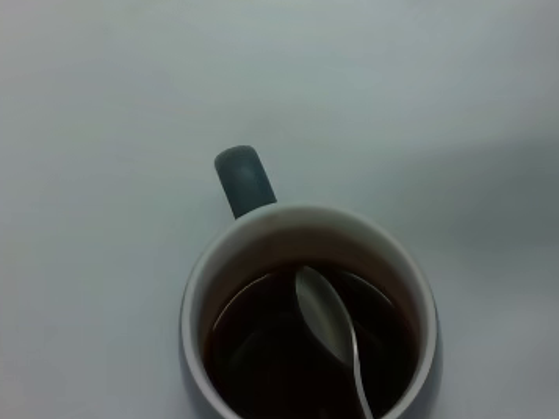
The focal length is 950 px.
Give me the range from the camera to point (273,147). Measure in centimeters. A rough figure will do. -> Depth: 41 centimeters.
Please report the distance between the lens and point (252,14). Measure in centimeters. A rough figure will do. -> Estimated at 43 centimeters.
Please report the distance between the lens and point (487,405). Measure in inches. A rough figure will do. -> Roughly 15 inches from the viewpoint.
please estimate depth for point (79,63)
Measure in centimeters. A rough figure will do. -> That's 43 centimeters.
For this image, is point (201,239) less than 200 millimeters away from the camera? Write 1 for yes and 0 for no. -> 0
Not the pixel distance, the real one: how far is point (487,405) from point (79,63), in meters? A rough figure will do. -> roughly 0.23 meters
